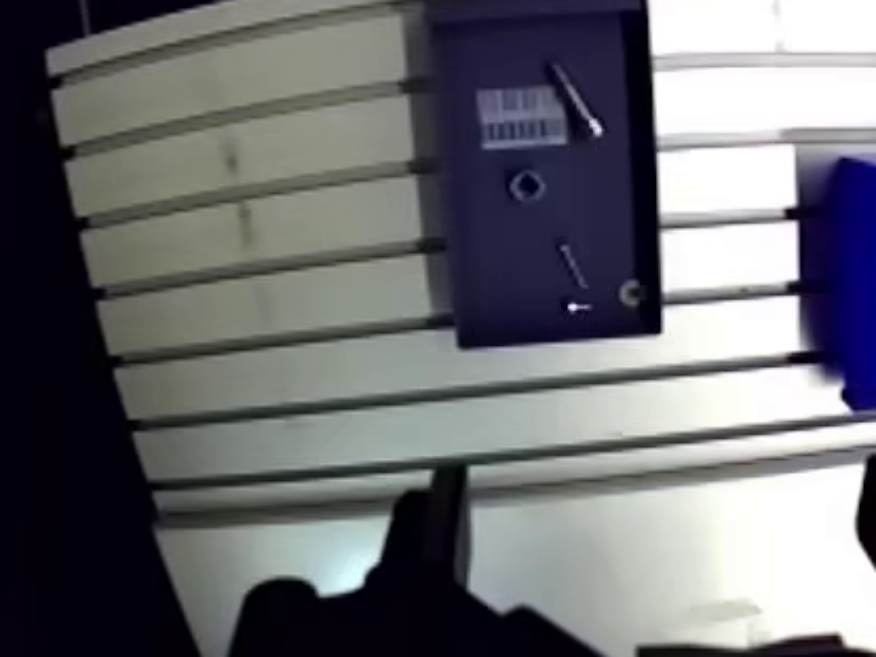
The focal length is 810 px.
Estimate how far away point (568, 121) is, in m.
0.460
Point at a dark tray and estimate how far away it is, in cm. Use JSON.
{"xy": [480, 256], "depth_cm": 49.1}
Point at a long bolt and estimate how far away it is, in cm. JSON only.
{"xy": [577, 100], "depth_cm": 44.7}
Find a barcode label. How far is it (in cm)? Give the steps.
Position in the image: (520, 121)
Opposite edges: (479, 120), (567, 114)
Size in the image = √((567 − 479)² + (120 − 114)²) = 88 px
Actual size ≈ 5.2 cm
Distance = focal length × actual size / size in the image = 810 × 5.2 / 88 = 47.9 cm
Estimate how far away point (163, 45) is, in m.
0.441
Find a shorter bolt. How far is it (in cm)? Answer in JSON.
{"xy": [573, 263], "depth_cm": 49.0}
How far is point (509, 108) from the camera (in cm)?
45.7
